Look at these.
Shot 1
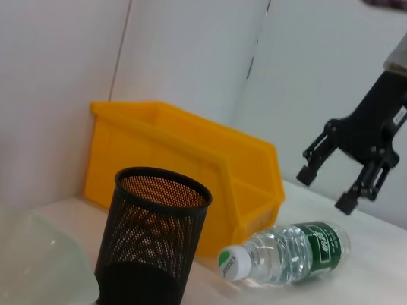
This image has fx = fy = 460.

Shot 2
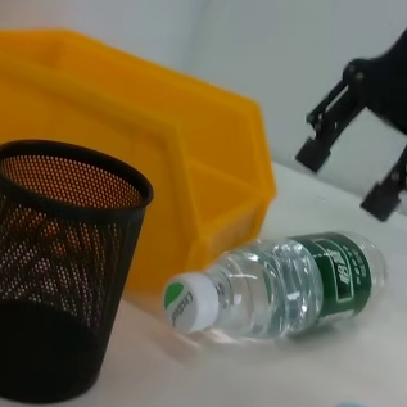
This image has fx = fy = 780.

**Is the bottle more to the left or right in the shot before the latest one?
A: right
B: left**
A

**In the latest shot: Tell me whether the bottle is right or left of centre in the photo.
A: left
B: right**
B

